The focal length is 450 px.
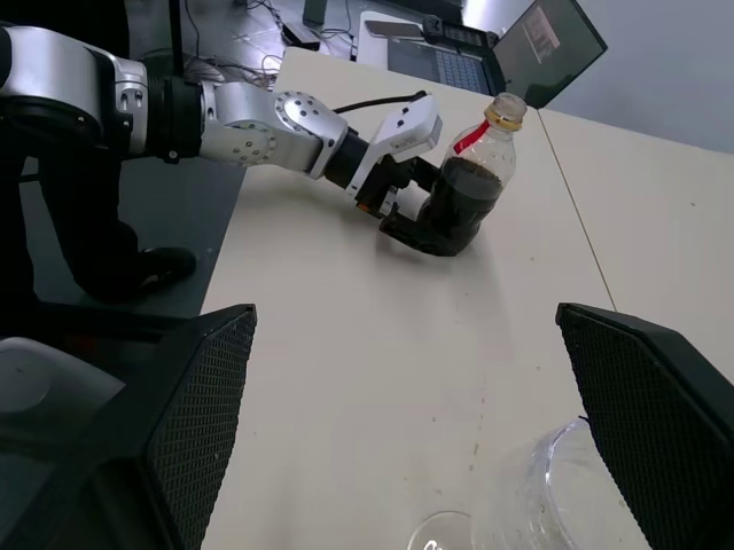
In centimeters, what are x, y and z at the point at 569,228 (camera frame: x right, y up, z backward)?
(22.8, 5.0, -49.0)

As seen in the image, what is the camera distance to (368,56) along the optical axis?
2.829ft

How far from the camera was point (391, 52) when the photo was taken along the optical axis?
2.899ft

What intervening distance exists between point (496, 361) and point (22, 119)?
36.3 cm

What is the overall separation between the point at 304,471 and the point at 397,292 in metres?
0.17

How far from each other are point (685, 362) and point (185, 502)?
0.08 metres

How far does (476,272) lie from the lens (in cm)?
42.0

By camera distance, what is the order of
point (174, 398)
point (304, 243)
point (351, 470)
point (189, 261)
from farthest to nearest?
point (189, 261), point (304, 243), point (351, 470), point (174, 398)

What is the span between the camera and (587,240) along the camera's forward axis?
485 mm

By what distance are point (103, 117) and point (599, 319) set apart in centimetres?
32.5

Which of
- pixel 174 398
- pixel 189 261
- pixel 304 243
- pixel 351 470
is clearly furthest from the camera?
pixel 189 261

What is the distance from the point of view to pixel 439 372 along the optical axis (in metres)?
0.35

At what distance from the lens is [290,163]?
1.247ft

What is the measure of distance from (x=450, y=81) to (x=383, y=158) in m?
0.59

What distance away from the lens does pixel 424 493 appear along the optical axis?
0.953 feet

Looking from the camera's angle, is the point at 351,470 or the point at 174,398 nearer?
the point at 174,398

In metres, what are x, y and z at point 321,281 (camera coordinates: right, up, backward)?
(-0.033, -0.006, -0.375)

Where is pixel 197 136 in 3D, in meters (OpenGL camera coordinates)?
(-0.123, 0.104, -0.338)

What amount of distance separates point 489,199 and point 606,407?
0.30m

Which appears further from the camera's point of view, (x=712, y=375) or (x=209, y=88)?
(x=209, y=88)

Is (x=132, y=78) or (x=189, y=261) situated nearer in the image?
(x=132, y=78)

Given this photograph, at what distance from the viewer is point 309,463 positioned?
284 mm

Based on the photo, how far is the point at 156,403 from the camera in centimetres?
6.2
